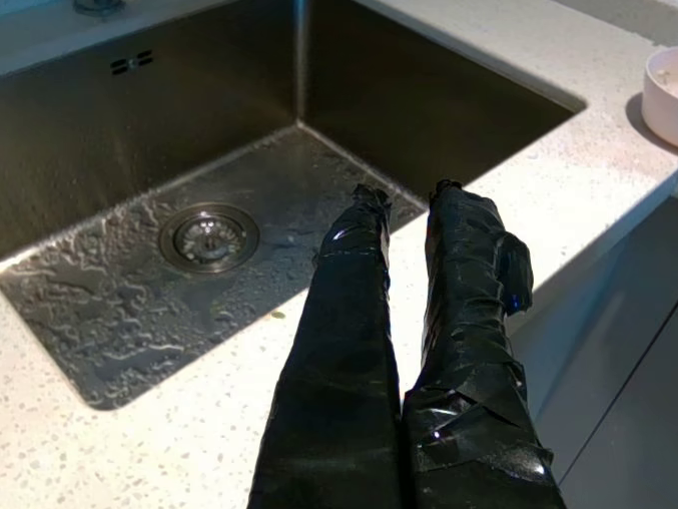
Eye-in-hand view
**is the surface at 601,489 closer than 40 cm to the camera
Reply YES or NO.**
NO

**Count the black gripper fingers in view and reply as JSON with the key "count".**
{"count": 2}

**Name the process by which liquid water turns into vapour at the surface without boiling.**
Evaporation

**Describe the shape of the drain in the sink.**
The drain is round.

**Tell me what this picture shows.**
A black-wrapped gripper reaches over a pale speckled countertop beside a wet metal sink, with part of a pale pink bowl at the right edge.

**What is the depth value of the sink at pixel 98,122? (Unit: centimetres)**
Roughly 69.5 cm.

